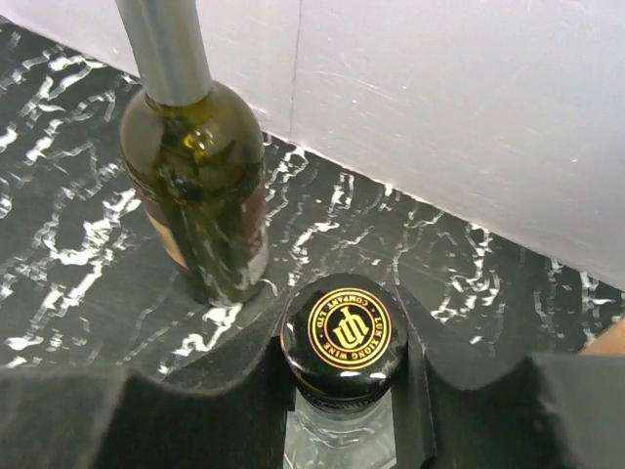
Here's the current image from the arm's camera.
[INFO] further back: the point at x=191, y=247 or the point at x=43, y=25: the point at x=43, y=25
[INFO] further back: the point at x=269, y=356 or the point at x=397, y=141: the point at x=397, y=141
[INFO] further back: the point at x=194, y=282 or the point at x=226, y=362: the point at x=194, y=282
